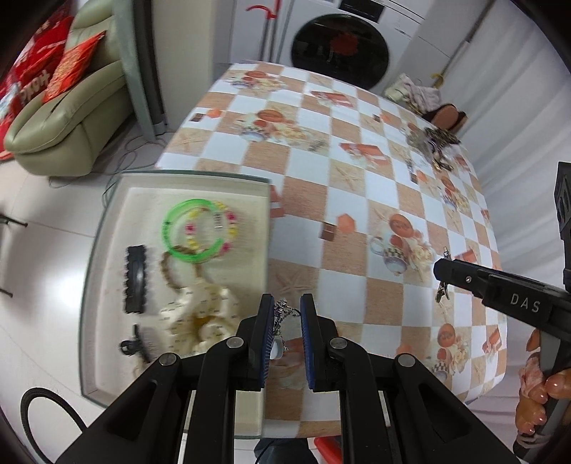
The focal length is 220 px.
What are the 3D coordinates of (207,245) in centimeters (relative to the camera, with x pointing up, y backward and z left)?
(-0.1, -24.5, 9.3)

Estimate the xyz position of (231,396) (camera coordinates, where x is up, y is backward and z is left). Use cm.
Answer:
(-4.9, -5.7, 1.8)

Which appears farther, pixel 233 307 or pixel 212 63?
pixel 212 63

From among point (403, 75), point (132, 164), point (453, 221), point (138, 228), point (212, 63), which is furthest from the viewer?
point (132, 164)

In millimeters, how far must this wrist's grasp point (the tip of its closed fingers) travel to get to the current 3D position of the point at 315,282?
138

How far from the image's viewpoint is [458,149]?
19.95 inches

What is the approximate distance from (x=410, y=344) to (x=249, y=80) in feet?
1.954

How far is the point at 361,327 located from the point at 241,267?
0.546ft

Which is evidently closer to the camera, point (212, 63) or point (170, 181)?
point (170, 181)

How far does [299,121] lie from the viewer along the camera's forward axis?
0.368 m

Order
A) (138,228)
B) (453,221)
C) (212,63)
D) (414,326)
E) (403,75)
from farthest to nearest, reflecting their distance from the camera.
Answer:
(403,75) → (212,63) → (453,221) → (414,326) → (138,228)

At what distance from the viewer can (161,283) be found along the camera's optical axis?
0.216 meters

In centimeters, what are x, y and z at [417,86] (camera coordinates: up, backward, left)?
(73.7, -69.9, -60.3)

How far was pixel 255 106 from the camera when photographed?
1.187 ft

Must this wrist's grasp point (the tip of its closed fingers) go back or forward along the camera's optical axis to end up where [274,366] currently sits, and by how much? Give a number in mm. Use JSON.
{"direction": "forward", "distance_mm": 87}

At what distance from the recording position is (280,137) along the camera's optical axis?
13.45 inches

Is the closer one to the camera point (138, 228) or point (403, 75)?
point (138, 228)

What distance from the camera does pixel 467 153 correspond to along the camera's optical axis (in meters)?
0.521

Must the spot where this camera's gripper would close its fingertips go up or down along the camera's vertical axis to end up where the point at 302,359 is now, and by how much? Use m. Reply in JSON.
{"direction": "down", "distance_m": 0.097}

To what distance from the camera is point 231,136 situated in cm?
32.2

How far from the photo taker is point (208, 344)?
181mm

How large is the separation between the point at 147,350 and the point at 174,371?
0.592 feet

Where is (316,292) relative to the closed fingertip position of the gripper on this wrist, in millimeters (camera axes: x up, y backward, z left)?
(-24, -129, -34)

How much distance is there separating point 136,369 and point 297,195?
30.2cm

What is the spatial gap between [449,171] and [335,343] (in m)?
0.583

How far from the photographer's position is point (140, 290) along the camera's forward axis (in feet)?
0.662

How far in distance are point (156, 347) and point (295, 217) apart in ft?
0.769
